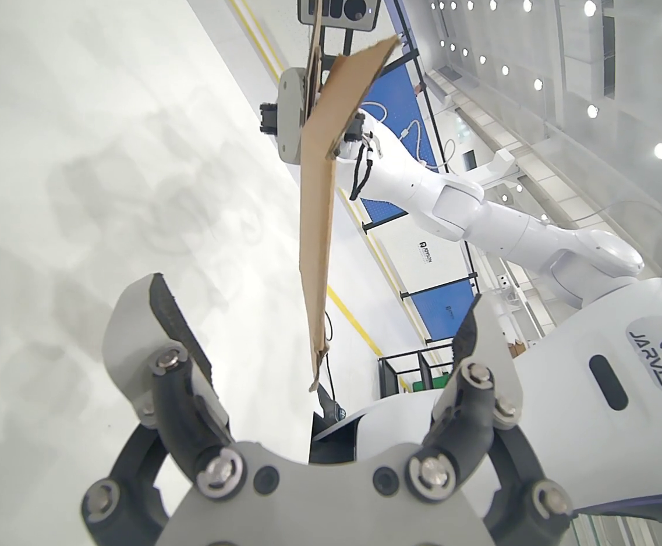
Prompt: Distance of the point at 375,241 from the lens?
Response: 3711 mm

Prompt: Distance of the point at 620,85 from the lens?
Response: 3074 mm

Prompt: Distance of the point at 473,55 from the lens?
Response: 5493 mm

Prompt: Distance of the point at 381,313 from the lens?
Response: 3084 mm

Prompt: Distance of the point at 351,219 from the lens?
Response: 3285 mm

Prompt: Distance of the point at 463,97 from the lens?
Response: 5889 mm

